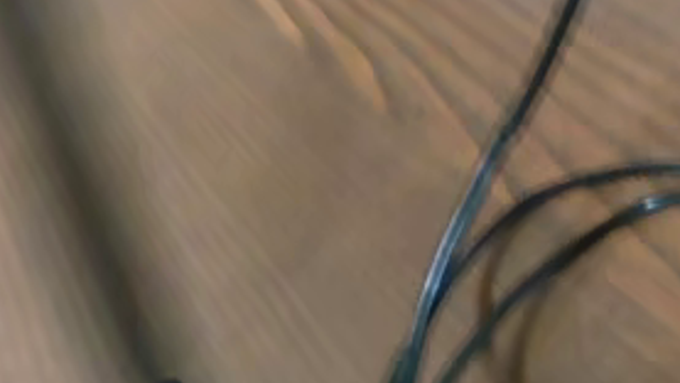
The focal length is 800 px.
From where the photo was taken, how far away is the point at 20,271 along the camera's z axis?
1.151 feet

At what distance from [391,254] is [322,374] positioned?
0.04 m

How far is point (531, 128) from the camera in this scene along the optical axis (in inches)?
10.67

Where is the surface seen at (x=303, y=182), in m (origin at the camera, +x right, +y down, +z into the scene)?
(-0.013, -0.003, 0.306)

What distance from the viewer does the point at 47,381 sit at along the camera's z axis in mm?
308

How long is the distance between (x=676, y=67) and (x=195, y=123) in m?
0.20

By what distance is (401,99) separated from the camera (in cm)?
30.7

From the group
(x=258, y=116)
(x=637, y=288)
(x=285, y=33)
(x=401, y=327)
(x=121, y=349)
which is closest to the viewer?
(x=637, y=288)

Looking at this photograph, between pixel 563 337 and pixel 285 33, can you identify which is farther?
pixel 285 33

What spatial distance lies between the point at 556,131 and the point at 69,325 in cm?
19.6

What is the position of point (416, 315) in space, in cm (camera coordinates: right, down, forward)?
(2.5, 3.9, 25.2)

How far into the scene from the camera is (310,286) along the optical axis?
0.909 ft

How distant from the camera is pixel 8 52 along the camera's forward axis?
1.515ft

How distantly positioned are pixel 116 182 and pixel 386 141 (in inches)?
4.98

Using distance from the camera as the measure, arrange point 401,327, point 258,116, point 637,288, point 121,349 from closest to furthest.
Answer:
point 637,288 → point 401,327 → point 121,349 → point 258,116

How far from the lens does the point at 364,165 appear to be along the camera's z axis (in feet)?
0.97

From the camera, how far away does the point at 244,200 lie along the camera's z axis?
0.32m

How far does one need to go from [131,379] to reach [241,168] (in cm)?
8.9

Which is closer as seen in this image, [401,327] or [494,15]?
[401,327]

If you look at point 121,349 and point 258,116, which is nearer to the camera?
point 121,349

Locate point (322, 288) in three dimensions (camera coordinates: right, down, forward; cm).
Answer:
(-0.5, 3.3, 27.4)

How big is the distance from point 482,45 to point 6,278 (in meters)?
0.22

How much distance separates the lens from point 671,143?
24.3cm
